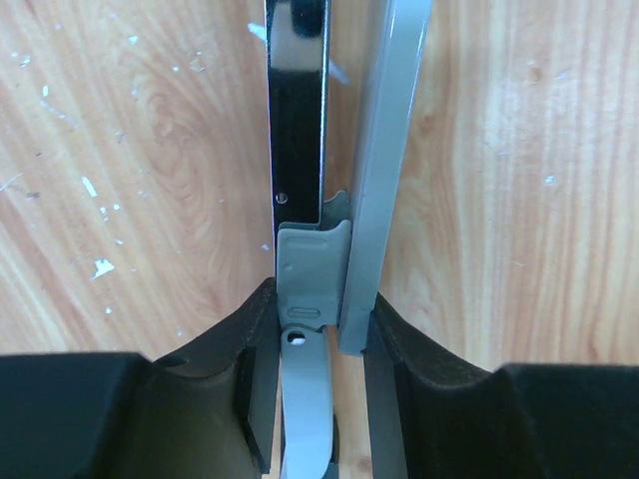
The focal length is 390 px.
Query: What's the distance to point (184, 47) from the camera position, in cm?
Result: 12.4 cm
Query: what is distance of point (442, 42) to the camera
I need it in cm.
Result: 10.8 cm
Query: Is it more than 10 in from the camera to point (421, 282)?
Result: no
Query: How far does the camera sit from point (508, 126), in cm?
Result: 11.4 cm
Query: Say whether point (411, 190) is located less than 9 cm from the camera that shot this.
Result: no
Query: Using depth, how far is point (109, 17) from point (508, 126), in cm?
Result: 13.0 cm
